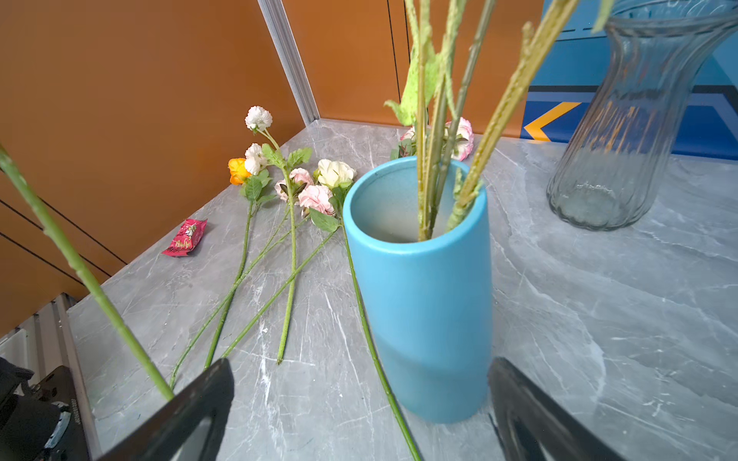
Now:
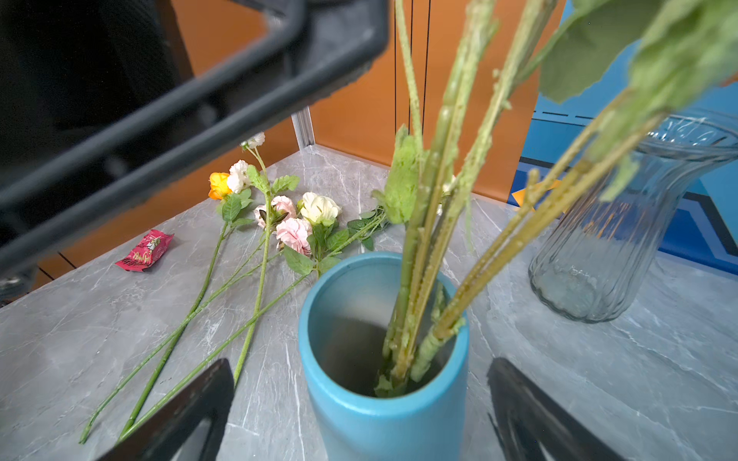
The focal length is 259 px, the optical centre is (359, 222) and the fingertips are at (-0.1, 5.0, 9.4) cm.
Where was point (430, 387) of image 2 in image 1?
[456, 230]
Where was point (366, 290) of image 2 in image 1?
[393, 199]
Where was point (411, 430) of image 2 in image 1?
[444, 269]
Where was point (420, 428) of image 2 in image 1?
[451, 263]
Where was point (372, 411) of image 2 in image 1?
[410, 251]
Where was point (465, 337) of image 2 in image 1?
[483, 197]
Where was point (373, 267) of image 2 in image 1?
[397, 174]
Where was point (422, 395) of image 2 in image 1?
[450, 235]
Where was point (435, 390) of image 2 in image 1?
[460, 230]
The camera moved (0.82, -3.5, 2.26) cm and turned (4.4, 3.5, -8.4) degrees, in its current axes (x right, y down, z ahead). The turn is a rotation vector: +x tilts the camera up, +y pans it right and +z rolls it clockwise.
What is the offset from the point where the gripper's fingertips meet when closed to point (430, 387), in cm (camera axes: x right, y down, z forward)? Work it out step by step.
Same point in image 1: (456, 230)
Lens distortion: small
Corrected for the turn = (456, 230) rotated by (-4.4, -3.5, 8.4) degrees = (435, 262)
Disparity in y = 262 - 387 = -125 px
Pixels from centre = 262 - 222 = 40 px
Depth = (focal length × move down - pixels from centre × move ahead) / disparity = (259 × (-3.5) - 40 × 2.26) / (-125) = (-906.5 - 90.4) / (-125) = -996.9 / (-125) = 8.0 cm
Right of the camera ≈ 2.2 cm
Down from the camera ≈ 4.8 cm
Offset = (right, down, depth) - fingertips = (2.2, 4.8, 8.0) - (-0.1, 5.0, 9.4) = (2.3, -0.2, -1.4) cm
Would closing now pinch that exact spot? maybe
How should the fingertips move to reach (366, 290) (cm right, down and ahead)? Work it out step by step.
Same point in image 1: (393, 199)
Lens distortion: small, but non-square pixels can throw off triangulation
Estimated depth ≈ 14.1 cm
Right of the camera ≈ 0.4 cm
Down from the camera ≈ 3.4 cm
Offset = (right, down, depth) - fingertips = (0.4, 3.4, 14.1) - (-0.1, 5.0, 9.4) = (0.5, -1.6, 4.7) cm
Would closing now pinch that exact spot? no
